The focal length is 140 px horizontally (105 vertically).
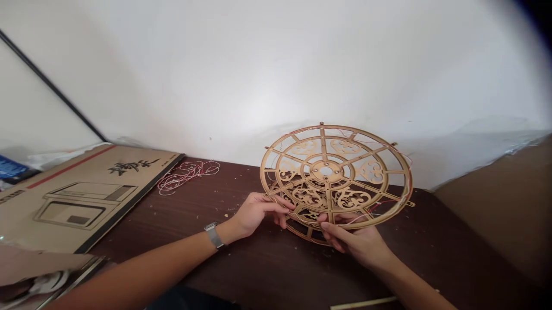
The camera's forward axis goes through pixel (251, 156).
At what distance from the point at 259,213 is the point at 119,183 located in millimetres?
446

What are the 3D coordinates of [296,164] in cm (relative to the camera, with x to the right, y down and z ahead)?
(9.4, 2.1, 29.0)

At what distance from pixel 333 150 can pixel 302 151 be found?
5.8cm

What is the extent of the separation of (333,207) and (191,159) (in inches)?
19.62

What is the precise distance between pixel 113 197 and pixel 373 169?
24.64 inches

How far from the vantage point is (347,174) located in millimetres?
264

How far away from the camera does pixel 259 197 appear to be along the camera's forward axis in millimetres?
288

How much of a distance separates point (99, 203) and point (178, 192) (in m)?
0.185

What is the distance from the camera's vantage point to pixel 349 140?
28.0 centimetres

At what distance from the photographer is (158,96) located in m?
0.428

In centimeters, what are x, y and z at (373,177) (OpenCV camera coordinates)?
(22.0, 5.0, 25.2)

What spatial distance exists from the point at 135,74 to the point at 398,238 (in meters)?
0.880

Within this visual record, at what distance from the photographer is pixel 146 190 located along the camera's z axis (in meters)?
0.414

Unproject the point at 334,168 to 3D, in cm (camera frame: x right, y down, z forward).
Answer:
(16.1, 2.9, 27.1)

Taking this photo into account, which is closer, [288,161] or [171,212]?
[288,161]

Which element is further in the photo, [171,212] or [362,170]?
[171,212]

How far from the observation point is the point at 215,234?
0.253 metres

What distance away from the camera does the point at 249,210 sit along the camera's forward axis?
0.850ft

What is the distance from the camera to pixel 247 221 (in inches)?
9.89

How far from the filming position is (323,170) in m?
0.275
